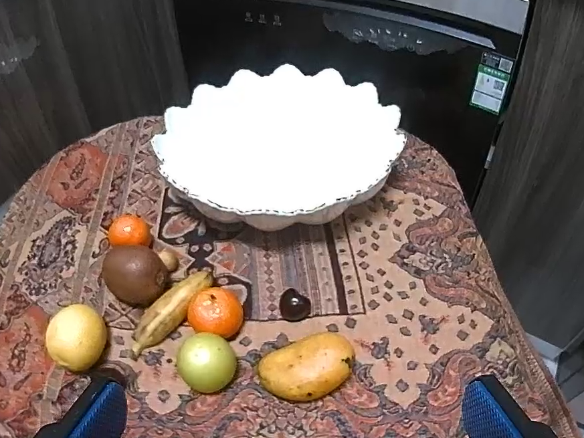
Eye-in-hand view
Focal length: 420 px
To blur out the green round fruit at (204, 360) for privacy, which half of the image can stay sharp, right or left?
a: right
b: left
a
When the dark cherry-like fruit at (293, 303) and the brown kiwi-like fruit at (133, 273) are slid together sideways, which edge of the dark cherry-like fruit at (293, 303) makes contact, right or left?
a: left
b: right
a
